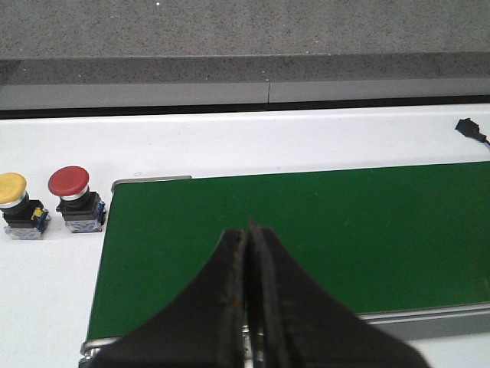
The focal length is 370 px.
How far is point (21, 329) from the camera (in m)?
0.343
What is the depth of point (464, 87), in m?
0.569
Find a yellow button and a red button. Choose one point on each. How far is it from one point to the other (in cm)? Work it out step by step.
Yellow button: at (12, 183), depth ≈ 36.6 cm
Red button: at (69, 180), depth ≈ 37.0 cm
Offset in the image plane ≈ 5.2 cm
Depth offset = 37.0 − 36.6 = 0.4 cm
Distance = √(offset in the image plane² + depth offset²) = √(5.2² + 0.4²) = 5.2 cm
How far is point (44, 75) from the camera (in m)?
0.498
